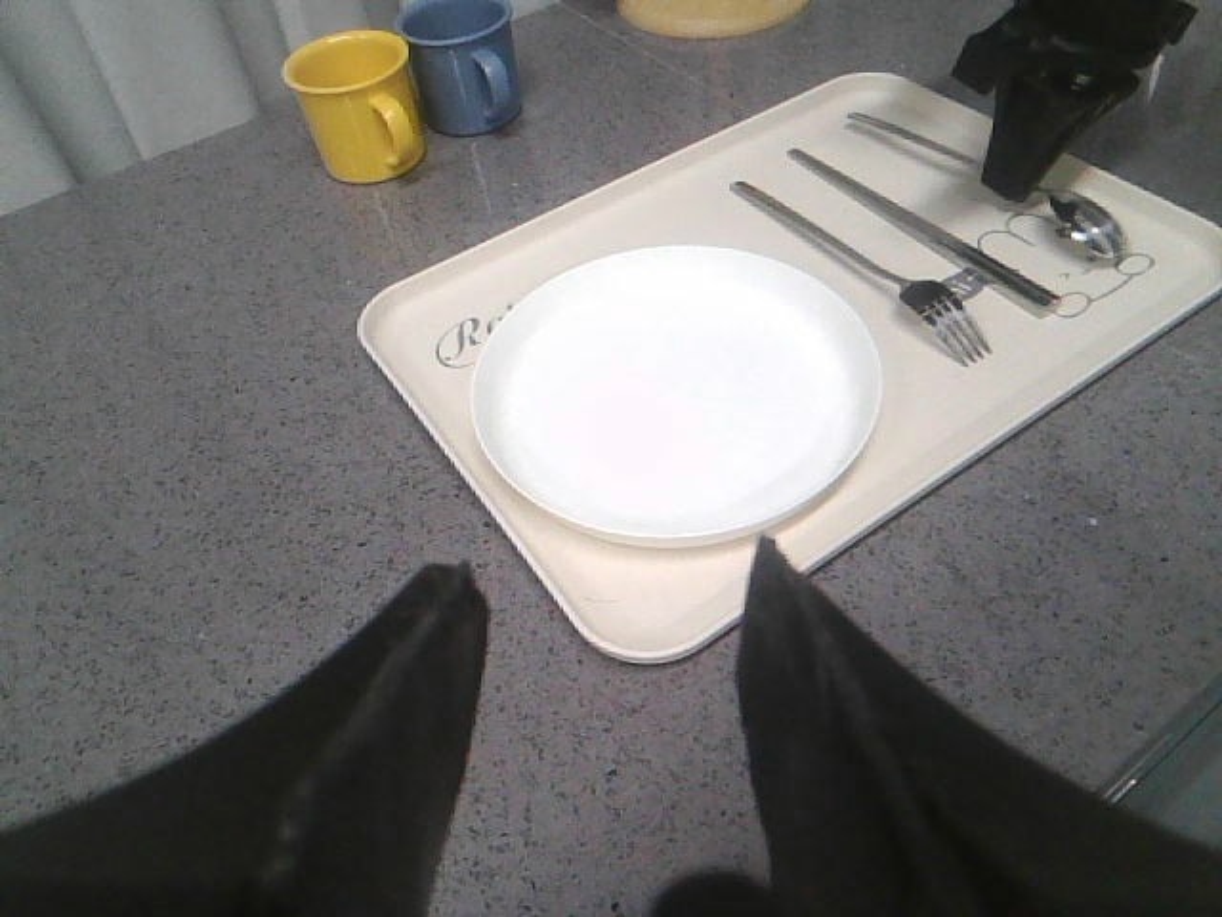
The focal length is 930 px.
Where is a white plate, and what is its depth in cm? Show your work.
Location: (673, 396)
Edge pixels: (472, 396), (879, 396)
Size in the image = 879 - 472 = 407 px
True size ≈ 18.0 cm
Depth = focal length * true size / size in the image = 930 * 18.0 / 407 = 41.1 cm
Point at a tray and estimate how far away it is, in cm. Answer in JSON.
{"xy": [642, 602], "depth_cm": 36.3}
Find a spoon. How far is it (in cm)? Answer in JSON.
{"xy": [1083, 220], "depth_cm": 47.9}
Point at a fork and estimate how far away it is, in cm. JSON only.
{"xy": [927, 297], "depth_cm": 44.6}
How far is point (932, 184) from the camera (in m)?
0.531
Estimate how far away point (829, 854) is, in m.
0.088
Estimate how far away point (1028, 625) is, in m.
0.344
